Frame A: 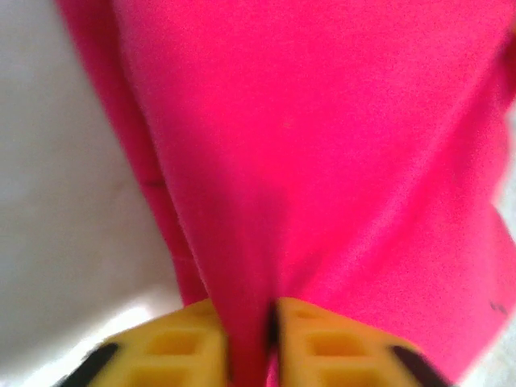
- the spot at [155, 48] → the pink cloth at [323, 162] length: 7 cm
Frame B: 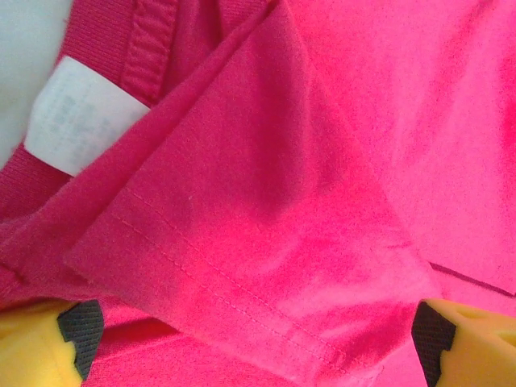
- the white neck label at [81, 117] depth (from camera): 9 cm
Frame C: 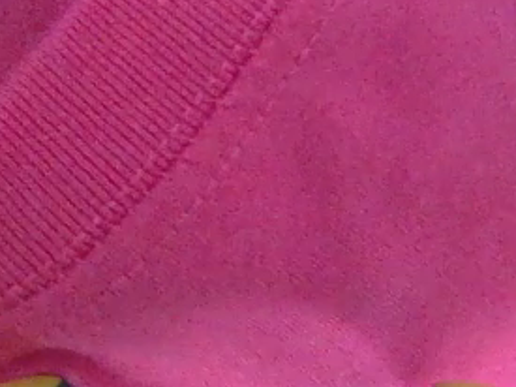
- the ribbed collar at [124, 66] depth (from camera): 9 cm
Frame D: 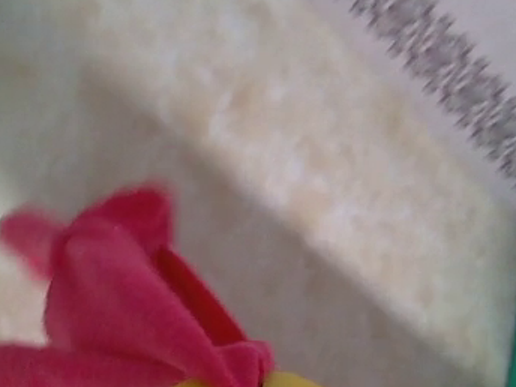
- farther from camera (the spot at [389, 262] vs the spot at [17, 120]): the spot at [389, 262]
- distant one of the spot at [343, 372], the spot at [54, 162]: the spot at [343, 372]
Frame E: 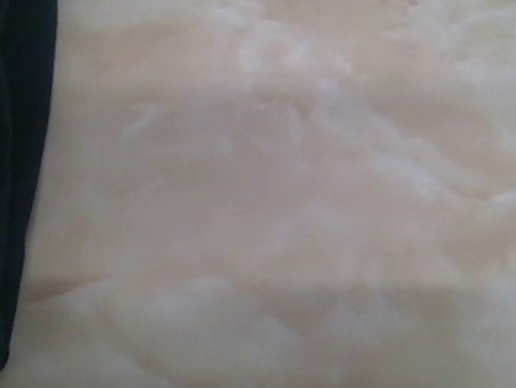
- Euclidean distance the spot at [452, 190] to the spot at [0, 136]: 13 cm
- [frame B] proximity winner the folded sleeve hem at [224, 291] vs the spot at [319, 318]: the folded sleeve hem at [224, 291]
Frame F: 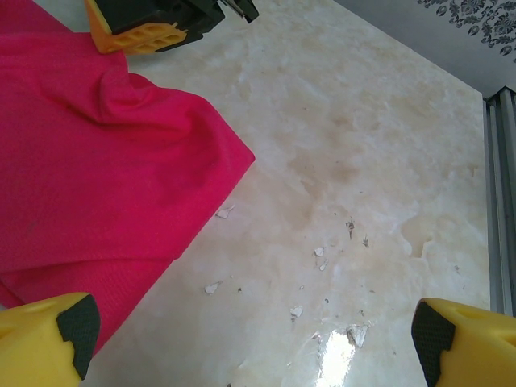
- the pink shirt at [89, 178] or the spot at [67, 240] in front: the spot at [67, 240]
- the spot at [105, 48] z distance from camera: 21 cm
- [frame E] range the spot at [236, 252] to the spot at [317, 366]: 4 cm
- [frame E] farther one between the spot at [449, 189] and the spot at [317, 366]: the spot at [449, 189]
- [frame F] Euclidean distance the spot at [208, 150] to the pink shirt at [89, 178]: 7 cm
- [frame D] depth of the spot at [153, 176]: 43 cm
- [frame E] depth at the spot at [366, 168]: 18 cm
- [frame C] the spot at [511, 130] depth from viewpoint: 10 cm
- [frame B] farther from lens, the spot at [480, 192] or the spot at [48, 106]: the spot at [480, 192]
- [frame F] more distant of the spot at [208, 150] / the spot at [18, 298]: the spot at [208, 150]
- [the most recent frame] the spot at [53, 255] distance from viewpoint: 15 cm
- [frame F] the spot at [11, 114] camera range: 18 cm
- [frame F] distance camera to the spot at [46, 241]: 15 cm
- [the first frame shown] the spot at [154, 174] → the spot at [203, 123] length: 2 cm
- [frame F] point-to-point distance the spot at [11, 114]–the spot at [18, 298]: 11 cm
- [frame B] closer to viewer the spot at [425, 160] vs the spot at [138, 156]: the spot at [138, 156]
